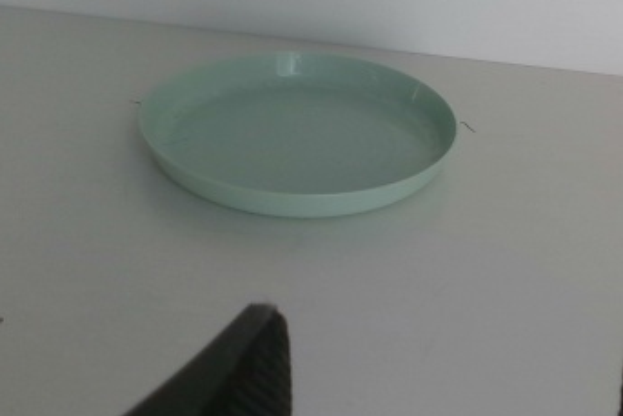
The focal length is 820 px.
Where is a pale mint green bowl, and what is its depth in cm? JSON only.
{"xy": [293, 133], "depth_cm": 50.0}
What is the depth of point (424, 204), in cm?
44.9
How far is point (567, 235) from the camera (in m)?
0.44
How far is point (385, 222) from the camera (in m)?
0.43
